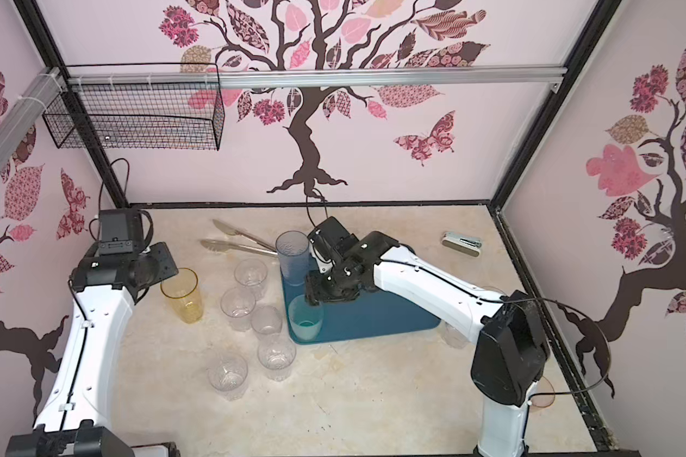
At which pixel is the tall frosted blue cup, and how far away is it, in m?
(293, 246), 1.012 m
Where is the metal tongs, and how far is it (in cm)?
(243, 241), 113.7 cm
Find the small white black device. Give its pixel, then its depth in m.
(471, 246), 1.109 m
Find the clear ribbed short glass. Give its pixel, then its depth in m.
(228, 373), 0.886 m
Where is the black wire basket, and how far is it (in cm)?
(181, 117), 81.7 cm
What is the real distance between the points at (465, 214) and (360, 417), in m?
0.700
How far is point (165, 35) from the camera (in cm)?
87.4
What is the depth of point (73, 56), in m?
0.910
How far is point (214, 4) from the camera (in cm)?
82.7
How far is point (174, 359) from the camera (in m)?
0.921
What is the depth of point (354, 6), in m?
0.838
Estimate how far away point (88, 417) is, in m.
0.408
